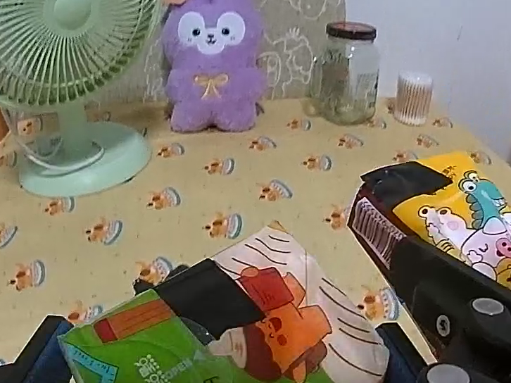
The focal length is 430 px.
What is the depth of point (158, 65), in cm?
64.1
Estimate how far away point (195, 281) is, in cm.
11.1
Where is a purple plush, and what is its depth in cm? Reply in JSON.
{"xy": [212, 36], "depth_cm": 54.2}
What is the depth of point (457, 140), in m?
0.555
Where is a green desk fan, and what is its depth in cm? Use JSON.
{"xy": [52, 1], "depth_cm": 31.7}
